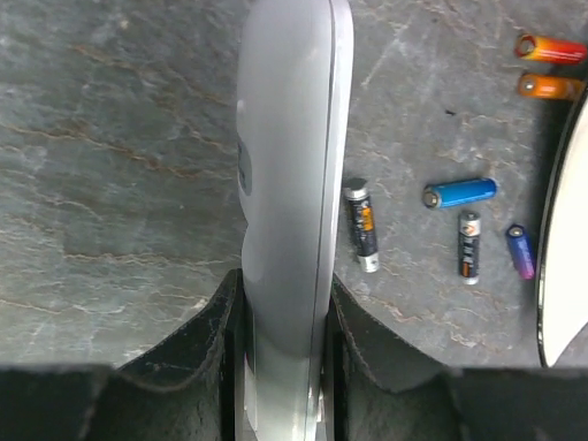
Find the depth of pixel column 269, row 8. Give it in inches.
Looks like 3.1 inches.
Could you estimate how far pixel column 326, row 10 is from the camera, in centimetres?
About 7.4 centimetres from the camera.
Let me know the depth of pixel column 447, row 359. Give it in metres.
0.279 metres, roughly.
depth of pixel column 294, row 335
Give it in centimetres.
Pixel column 294, row 335 sits about 10.6 centimetres away.
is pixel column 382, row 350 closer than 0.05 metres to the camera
No
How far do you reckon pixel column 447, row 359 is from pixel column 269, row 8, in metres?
They're about 0.256 metres apart.
